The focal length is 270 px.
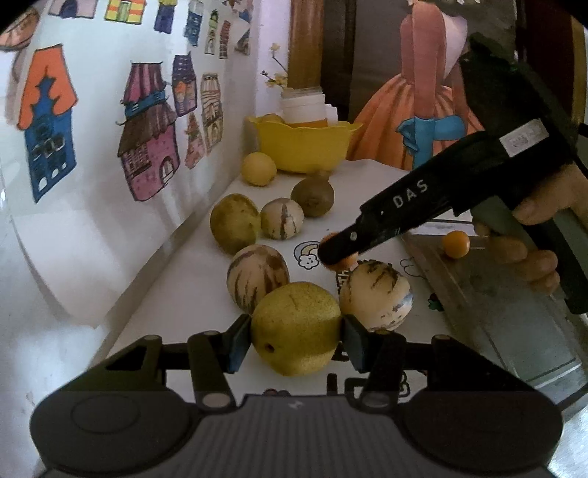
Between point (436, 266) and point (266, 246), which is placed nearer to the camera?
point (266, 246)

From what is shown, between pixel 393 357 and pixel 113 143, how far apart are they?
19.5 cm

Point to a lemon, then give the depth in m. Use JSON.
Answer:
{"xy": [258, 169], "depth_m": 0.413}

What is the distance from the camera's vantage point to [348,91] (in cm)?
70.8

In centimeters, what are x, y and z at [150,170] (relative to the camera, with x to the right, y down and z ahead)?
(-11.7, -6.7, 18.9)

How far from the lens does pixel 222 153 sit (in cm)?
35.7

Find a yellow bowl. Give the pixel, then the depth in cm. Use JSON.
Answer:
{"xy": [303, 147], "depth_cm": 43.6}

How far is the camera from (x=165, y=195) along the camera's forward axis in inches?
8.44

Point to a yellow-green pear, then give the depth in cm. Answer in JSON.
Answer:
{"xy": [296, 327], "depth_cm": 12.9}

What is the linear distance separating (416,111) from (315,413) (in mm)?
904

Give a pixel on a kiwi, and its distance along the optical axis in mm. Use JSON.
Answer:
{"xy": [313, 197], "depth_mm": 326}

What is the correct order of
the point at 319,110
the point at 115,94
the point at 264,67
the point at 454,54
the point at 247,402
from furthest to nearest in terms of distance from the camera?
the point at 454,54
the point at 264,67
the point at 319,110
the point at 115,94
the point at 247,402

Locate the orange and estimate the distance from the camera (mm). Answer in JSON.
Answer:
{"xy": [344, 262], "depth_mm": 199}

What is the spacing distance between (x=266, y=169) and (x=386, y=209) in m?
0.32

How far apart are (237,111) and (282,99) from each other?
0.09 metres

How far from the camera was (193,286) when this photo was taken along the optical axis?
0.22 m

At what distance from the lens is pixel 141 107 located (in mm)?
158

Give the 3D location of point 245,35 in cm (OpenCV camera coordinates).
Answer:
(-9.0, -39.2, 36.5)

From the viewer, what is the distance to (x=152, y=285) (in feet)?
0.70

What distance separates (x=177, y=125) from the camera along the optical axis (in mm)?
214

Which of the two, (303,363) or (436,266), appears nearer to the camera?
(303,363)

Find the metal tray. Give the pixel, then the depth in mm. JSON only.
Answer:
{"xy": [515, 316], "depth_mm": 205}

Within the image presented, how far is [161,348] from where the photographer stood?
0.266 ft
